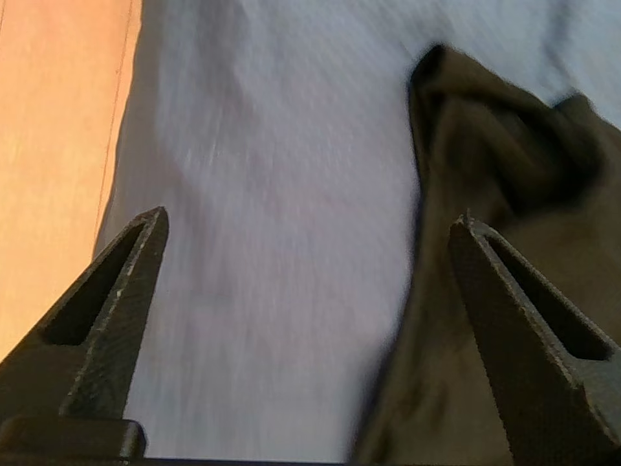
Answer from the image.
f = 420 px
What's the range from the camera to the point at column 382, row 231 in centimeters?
24.6
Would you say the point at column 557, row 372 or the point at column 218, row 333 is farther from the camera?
point at column 218, row 333
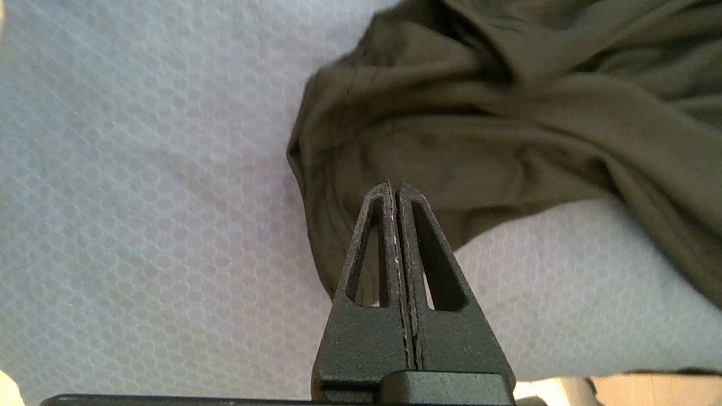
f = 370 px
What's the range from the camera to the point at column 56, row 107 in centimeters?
17.6
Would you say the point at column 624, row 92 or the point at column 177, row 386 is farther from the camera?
point at column 177, row 386
